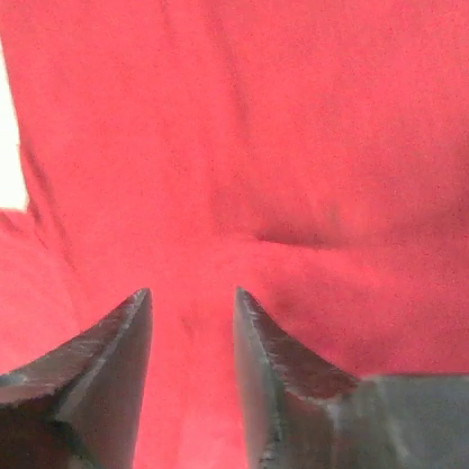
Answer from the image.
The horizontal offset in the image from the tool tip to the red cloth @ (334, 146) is 6 cm right.
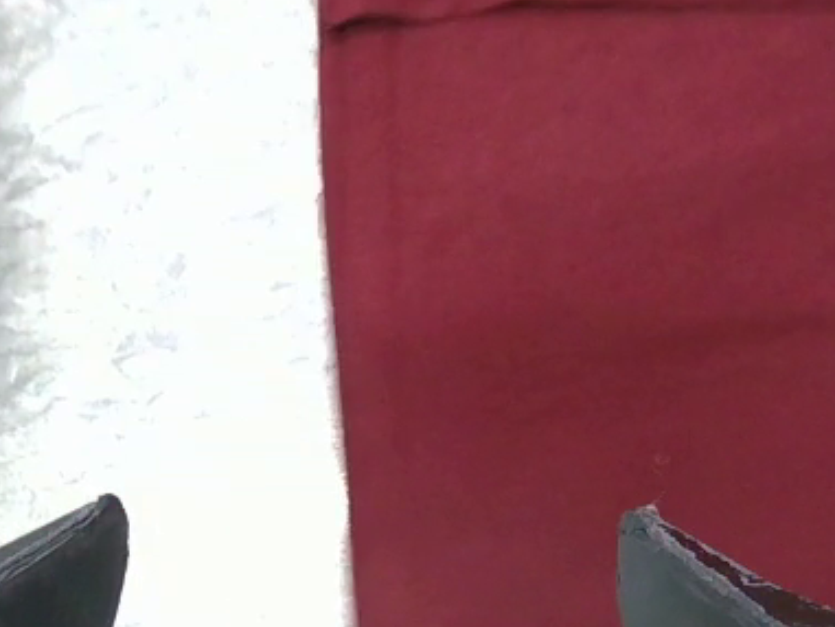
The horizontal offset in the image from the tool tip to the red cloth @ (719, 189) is 12 cm right.
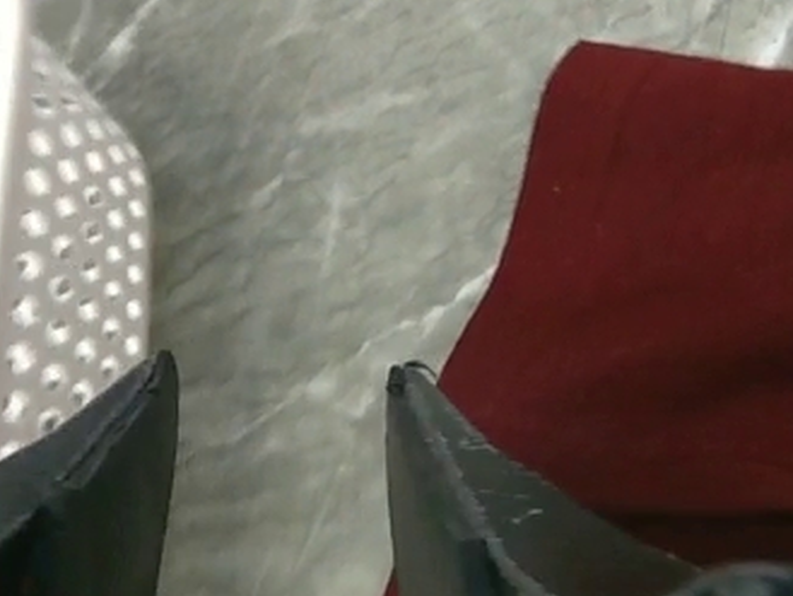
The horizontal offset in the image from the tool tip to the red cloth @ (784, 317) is 10 cm right.
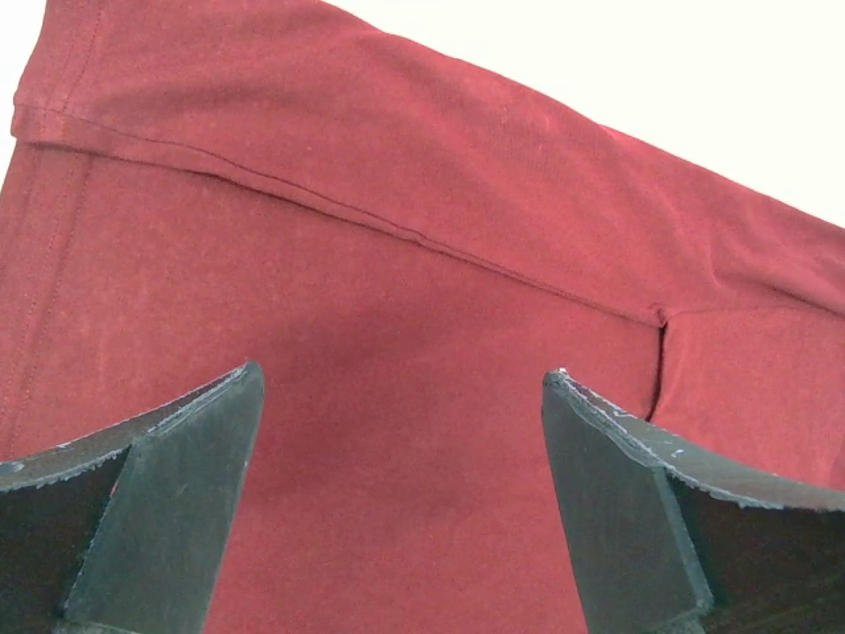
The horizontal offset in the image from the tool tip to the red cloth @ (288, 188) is 6 cm left.
